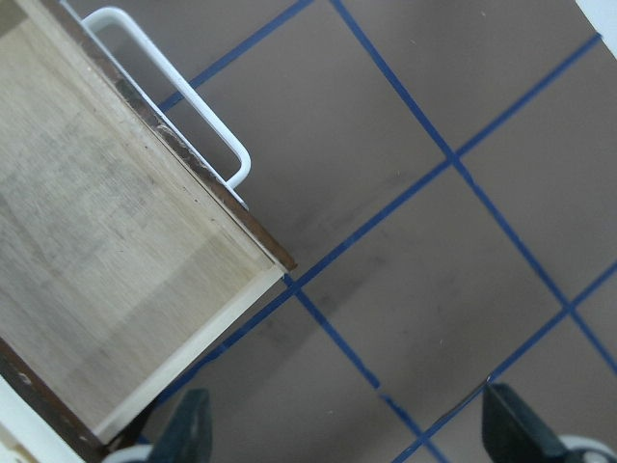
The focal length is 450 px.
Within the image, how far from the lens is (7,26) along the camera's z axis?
344 mm

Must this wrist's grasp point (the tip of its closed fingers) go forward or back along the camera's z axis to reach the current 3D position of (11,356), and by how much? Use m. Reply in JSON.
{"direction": "forward", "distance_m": 0.118}

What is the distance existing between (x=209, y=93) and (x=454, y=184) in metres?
0.29

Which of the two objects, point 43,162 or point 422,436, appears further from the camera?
point 422,436

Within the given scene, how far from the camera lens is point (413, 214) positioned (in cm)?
51.2

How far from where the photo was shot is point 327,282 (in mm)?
503

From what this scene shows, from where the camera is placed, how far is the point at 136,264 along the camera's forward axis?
35.6 centimetres

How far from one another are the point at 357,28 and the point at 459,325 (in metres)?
0.36

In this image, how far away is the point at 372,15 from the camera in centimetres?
49.9

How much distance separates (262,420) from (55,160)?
0.34 meters

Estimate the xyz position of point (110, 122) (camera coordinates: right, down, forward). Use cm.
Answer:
(-16.4, -8.6, 35.8)

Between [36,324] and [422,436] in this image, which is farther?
[422,436]

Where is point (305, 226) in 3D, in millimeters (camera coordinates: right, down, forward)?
(-10, -3, 499)

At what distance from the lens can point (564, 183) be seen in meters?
0.53

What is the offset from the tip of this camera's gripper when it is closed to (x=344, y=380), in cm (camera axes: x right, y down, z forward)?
(2.4, 11.3, 34.9)

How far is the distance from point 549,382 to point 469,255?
18.8cm

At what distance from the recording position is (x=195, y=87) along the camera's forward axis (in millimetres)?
483

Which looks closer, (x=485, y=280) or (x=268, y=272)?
(x=268, y=272)

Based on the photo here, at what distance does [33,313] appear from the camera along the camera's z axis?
1.123ft

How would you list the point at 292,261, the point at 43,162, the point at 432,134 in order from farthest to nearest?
the point at 432,134
the point at 43,162
the point at 292,261

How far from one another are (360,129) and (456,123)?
11.4cm

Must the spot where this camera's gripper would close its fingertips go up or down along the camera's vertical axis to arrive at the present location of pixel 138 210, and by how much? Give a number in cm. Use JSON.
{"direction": "up", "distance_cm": 7.4}

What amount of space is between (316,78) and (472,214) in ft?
0.78

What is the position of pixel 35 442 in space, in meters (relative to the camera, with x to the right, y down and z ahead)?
(-0.165, 0.126, 0.261)

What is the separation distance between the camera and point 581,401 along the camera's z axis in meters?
0.54

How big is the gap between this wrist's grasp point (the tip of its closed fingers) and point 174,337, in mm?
234

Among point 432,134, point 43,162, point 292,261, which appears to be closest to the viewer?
point 292,261
